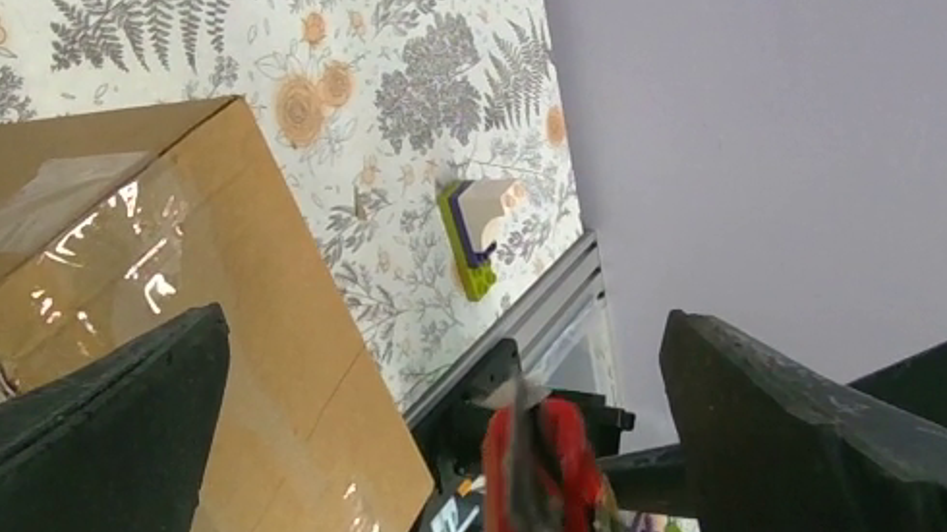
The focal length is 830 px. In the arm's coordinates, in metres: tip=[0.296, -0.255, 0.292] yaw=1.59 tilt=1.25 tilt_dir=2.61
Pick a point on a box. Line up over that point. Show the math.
Box: pixel (66, 227)
Going straight down, the gripper lands at: (53, 314)
Error right in the image ≈ 0.004 m
Error up in the image ≈ 0.023 m
Image right, in the arm's axes = (cos(yaw), sin(yaw)) = (cos(1.59), sin(1.59)) = (-0.019, 1.000)
Image up, in the arm's axes = (-sin(yaw), cos(yaw)) = (-1.000, -0.019)
Move = error right × image right + error up × image up = 0.004 × (-0.019, 1.000) + 0.023 × (-1.000, -0.019) = (-0.023, 0.004) m
New position = tip + move = (0.296, -0.255) + (-0.023, 0.004) = (0.273, -0.251) m
Length of the move = √((-0.023)² + 0.004²) = 0.023 m
Lined up before the move (within 0.02 m)? 0.023 ≥ 0.02, so no
